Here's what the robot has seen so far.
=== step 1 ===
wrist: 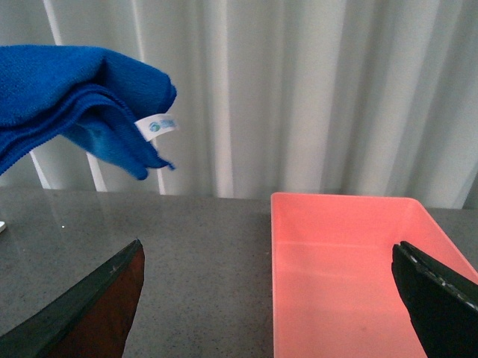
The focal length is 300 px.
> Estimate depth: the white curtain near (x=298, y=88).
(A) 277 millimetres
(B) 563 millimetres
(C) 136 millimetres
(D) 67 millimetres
(B) 563 millimetres
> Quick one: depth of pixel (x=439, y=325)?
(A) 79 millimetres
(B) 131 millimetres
(A) 79 millimetres
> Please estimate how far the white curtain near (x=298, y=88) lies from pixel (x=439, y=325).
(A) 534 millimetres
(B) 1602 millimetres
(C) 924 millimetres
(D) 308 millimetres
(A) 534 millimetres
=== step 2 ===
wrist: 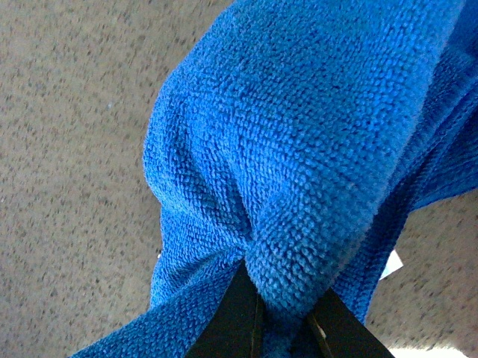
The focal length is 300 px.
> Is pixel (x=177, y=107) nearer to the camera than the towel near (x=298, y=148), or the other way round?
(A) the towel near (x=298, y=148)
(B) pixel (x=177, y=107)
(A) the towel near (x=298, y=148)
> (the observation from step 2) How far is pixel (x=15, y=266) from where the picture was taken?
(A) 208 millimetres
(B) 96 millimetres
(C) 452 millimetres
(A) 208 millimetres
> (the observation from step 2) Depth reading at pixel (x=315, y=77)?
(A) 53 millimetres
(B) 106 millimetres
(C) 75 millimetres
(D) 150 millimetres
(C) 75 millimetres
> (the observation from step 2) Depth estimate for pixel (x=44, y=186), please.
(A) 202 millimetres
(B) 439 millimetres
(A) 202 millimetres
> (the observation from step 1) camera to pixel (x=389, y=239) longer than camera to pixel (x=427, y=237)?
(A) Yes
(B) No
(A) Yes
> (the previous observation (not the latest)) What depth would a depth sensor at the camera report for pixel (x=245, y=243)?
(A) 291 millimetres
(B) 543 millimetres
(B) 543 millimetres
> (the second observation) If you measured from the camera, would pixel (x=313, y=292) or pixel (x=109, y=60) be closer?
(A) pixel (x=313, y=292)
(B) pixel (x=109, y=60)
(A) pixel (x=313, y=292)
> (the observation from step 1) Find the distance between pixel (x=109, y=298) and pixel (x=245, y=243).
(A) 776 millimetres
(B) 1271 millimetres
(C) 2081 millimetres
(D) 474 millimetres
(D) 474 millimetres
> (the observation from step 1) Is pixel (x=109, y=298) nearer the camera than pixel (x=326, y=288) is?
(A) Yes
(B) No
(A) Yes
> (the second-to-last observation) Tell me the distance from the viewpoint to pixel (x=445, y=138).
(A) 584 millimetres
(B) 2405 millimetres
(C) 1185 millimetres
(A) 584 millimetres
